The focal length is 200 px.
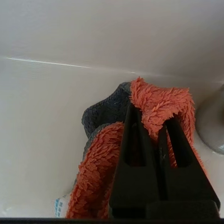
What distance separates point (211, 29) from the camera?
14.6 centimetres

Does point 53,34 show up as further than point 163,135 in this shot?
Yes

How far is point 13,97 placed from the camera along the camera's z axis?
17.4 centimetres

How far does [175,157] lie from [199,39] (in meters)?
0.106

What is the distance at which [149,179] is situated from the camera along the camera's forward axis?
76mm

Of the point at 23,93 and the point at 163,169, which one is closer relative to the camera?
the point at 163,169

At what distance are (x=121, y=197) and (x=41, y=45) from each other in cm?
14.5

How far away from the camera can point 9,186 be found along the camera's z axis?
0.145 m

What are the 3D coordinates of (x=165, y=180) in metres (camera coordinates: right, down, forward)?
(0.020, 0.026, 0.075)

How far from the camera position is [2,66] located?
184mm

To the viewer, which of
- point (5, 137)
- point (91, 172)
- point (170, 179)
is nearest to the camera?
point (170, 179)

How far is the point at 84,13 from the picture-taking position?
0.469 feet

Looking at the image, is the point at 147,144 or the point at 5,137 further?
the point at 5,137

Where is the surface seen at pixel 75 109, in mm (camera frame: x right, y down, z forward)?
(-30, -2, 172)

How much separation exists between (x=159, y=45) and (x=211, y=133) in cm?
8.1

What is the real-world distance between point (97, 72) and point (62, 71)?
3.0 cm

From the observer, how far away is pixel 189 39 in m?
0.153

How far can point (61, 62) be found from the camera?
185 millimetres

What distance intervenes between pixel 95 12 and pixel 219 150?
14.3 cm

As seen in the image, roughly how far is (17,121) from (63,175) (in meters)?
0.057

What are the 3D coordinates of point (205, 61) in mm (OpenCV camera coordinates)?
(83, -45, 173)

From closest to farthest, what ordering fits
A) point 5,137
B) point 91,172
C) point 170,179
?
point 170,179 → point 91,172 → point 5,137

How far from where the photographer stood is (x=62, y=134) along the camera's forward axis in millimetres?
163
